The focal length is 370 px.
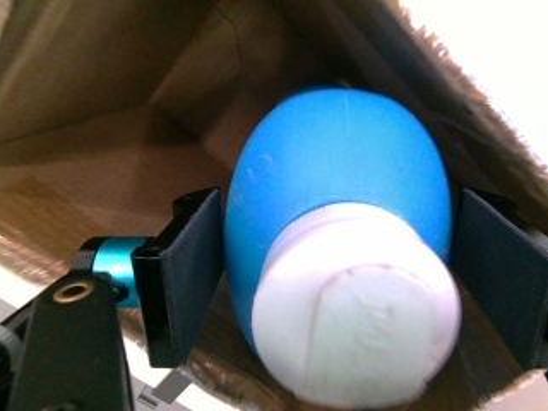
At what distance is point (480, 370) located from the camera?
0.348ft

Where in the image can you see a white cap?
(355, 329)

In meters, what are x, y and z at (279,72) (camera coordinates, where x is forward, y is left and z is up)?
(0.231, -0.004, 0.082)

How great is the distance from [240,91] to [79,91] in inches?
4.64

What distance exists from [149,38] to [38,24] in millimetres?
78

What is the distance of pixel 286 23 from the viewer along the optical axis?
21.9 cm

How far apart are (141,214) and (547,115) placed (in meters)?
0.249

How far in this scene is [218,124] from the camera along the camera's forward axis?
242 mm

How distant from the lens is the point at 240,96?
0.775ft

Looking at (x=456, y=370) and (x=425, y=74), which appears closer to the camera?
(x=425, y=74)

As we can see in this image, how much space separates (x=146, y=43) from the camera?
158 mm

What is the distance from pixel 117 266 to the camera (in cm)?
7.6

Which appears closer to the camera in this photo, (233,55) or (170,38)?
(170,38)

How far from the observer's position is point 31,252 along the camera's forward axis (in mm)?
90

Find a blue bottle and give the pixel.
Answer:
(338, 184)

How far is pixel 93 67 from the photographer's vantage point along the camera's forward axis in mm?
127

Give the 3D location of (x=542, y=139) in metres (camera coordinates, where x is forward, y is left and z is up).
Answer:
(0.230, -0.178, 0.044)

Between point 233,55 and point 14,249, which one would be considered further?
point 233,55
